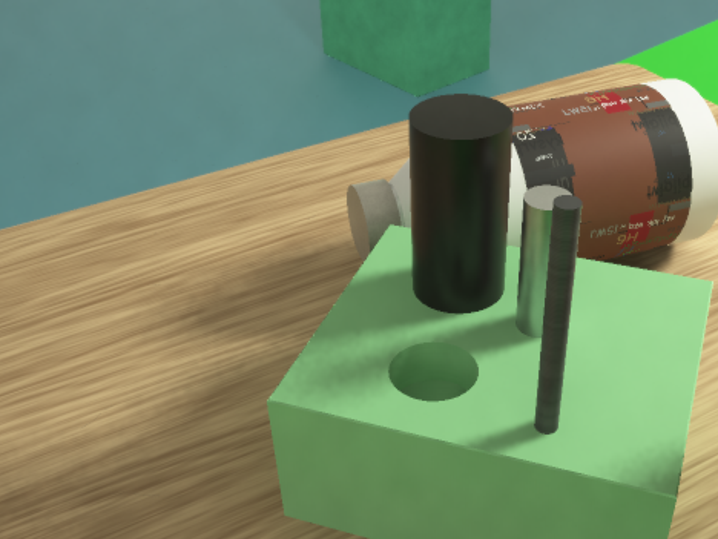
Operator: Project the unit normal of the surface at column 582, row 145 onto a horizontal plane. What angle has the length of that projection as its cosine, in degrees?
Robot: 54
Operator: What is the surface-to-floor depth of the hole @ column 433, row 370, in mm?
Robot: 15
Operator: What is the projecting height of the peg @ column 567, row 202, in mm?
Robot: 69
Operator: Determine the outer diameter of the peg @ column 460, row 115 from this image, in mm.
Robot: 30
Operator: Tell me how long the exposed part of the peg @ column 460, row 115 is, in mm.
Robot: 59
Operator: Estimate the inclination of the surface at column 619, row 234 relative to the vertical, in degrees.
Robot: 11
